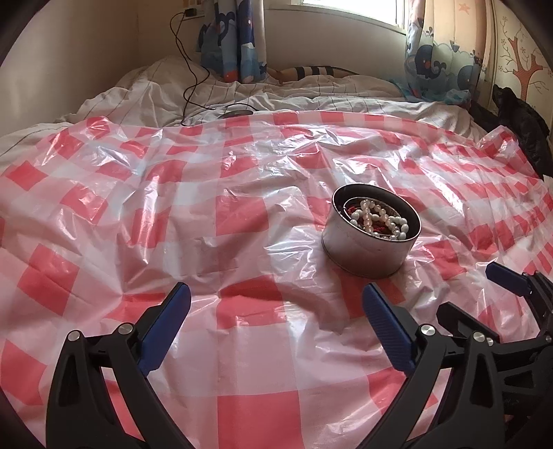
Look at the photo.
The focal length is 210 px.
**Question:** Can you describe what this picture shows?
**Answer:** A round metal container holding beaded items sits on a shiny red-and-white checked sheet, with black gripper parts in the foreground and curtains by a window behind.

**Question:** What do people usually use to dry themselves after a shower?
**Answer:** A towel

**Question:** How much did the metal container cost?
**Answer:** Can't tell from the photo

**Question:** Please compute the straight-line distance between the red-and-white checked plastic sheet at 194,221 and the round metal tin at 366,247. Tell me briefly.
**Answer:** 17.3 cm or so.

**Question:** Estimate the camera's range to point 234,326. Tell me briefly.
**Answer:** Roughly 15.1 cm from the viewpoint.

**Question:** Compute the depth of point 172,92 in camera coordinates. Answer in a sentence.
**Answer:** The depth is 52.3 cm.

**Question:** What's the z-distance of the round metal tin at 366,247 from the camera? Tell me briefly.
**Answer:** Around 16.5 cm.

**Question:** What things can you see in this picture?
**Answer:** A metal tin with beaded items, a checked plastic sheet, curtains, a cable, black gripper parts

